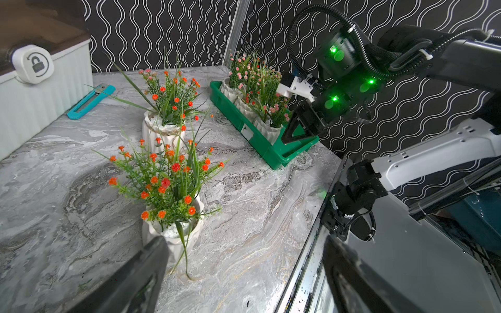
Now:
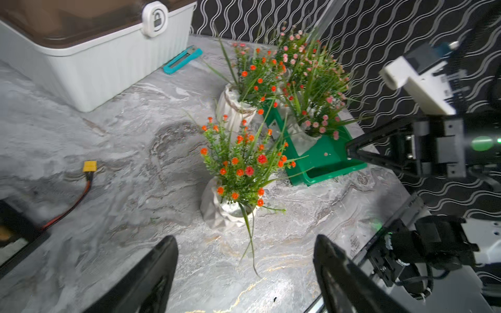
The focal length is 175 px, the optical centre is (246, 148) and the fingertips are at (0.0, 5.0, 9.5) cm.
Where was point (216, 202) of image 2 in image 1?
[152, 232]
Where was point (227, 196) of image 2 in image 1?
[156, 218]
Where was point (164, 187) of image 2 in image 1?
[92, 242]
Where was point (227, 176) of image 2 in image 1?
[153, 199]
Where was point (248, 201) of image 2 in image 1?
[183, 215]
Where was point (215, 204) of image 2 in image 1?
[152, 234]
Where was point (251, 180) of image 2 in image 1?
[178, 193]
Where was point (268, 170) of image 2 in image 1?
[194, 177]
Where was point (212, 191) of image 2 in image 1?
[147, 222]
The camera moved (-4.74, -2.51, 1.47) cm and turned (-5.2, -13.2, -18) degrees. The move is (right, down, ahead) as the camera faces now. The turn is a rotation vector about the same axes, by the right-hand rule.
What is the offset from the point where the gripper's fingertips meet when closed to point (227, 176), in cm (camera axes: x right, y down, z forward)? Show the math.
Same point in image 1: (153, 199)
Lens distortion: small
With the camera's turn undone = (153, 199) rotated by (5.2, 13.2, 18) degrees = (193, 157)
Disparity in x = 193 - 227 = -34 px
Pixels from centre = 193 - 246 = -53 px
Depth = (focal length * move right - pixels from centre * move ahead) / disparity = (175 * (-4.74) - (-53) * 1.47) / (-34) = (-829.5 - (-77.91)) / (-34) = -751.59 / (-34) = 22.1 cm
Right of the camera ~ -2.5 cm
Down from the camera ~ 3.4 cm
Offset = (right, down, depth) - fingertips = (-2.5, 3.4, 22.1) - (0.0, 5.0, 9.5) = (-2.5, -1.6, 12.6) cm
Is that point where the fingertips would close? no
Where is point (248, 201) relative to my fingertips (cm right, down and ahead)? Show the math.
Same point in image 1: (183, 215)
Lens distortion: small
With the camera's turn undone = (183, 215) rotated by (5.2, 13.2, 18) degrees = (213, 179)
Disparity in x = 213 - 248 = -35 px
Pixels from centre = 213 - 246 = -33 px
Depth = (focal length * move right - pixels from centre * move ahead) / disparity = (175 * (-4.74) - (-33) * 1.47) / (-35) = (-829.5 - (-48.51)) / (-35) = -780.99 / (-35) = 22.3 cm
Right of the camera ~ 0.3 cm
Down from the camera ~ 6.4 cm
Offset = (right, down, depth) - fingertips = (0.3, 6.4, 22.3) - (0.0, 5.0, 9.5) = (0.3, 1.4, 12.8) cm
Is that point where the fingertips would close? no
